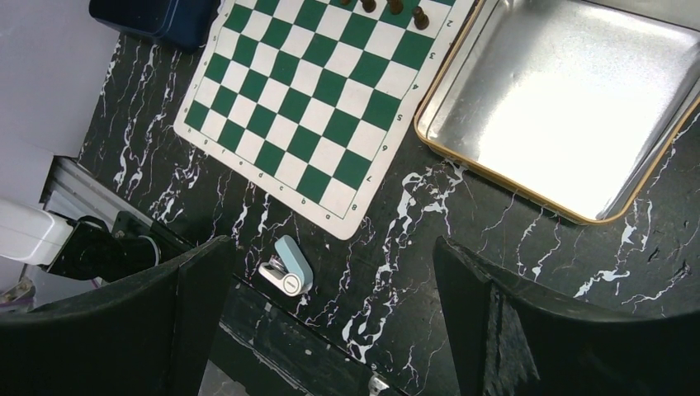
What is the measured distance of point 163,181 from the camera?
53.8cm

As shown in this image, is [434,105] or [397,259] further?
[397,259]

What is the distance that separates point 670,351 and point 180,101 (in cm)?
59.5

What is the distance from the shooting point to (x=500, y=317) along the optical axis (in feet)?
0.278

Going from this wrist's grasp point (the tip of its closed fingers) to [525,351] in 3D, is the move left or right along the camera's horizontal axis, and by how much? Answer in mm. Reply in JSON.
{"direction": "right", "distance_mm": 44}

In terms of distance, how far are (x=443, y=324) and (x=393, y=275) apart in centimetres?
7.1

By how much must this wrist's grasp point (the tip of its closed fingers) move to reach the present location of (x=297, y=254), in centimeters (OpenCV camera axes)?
(-5.4, 4.4, 27.1)

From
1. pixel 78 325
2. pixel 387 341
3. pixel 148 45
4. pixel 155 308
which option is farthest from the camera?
pixel 148 45

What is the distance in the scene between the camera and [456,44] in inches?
12.59

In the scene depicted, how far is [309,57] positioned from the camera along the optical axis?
17.39 inches

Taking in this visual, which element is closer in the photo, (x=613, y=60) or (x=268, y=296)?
(x=613, y=60)

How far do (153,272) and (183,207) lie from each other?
0.461 metres

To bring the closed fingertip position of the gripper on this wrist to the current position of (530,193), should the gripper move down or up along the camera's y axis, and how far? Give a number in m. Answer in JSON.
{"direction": "up", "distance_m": 0.024}

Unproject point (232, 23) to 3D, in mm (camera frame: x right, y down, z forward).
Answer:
(-166, -250, 497)

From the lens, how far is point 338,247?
41.5 centimetres

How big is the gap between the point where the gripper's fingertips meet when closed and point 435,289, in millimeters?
250

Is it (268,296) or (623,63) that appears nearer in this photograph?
(623,63)

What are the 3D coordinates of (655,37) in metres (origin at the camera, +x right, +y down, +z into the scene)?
(0.260, -0.140, 0.303)

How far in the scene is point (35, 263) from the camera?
0.394 meters

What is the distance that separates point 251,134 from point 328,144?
0.118 m

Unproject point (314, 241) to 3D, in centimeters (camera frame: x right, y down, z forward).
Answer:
(-4.3, 4.7, 42.9)

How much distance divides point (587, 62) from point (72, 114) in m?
0.779

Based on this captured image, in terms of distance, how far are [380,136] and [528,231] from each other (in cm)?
18.0

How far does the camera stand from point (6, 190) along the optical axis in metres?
0.609

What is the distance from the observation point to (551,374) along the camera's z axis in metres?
0.065

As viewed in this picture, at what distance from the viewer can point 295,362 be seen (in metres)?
0.432

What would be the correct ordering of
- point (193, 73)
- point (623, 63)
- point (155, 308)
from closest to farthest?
point (155, 308) → point (623, 63) → point (193, 73)
